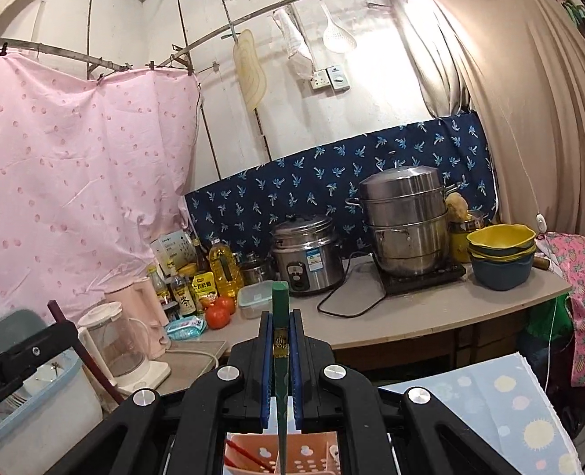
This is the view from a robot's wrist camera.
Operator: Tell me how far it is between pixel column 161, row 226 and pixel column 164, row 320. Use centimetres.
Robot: around 60.1 centimetres
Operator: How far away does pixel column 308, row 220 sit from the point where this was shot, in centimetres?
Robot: around 99.2 centimetres
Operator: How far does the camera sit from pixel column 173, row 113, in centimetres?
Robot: around 114.9 centimetres
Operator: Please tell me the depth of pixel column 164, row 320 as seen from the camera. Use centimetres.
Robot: around 70.5 centimetres
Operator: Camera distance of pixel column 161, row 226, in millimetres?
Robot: around 1173 millimetres
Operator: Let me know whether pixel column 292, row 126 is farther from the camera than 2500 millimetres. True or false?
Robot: false
